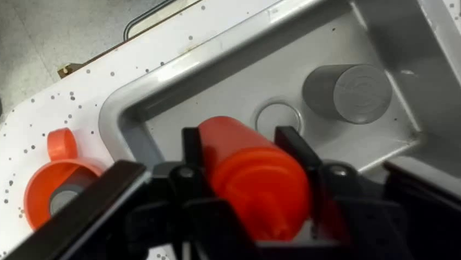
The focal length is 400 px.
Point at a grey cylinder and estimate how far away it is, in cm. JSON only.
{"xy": [346, 91], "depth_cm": 28.8}
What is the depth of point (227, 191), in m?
0.12
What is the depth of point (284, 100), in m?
0.35
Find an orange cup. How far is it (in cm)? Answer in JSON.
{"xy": [65, 165], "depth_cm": 25.5}
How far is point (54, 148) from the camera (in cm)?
25.9
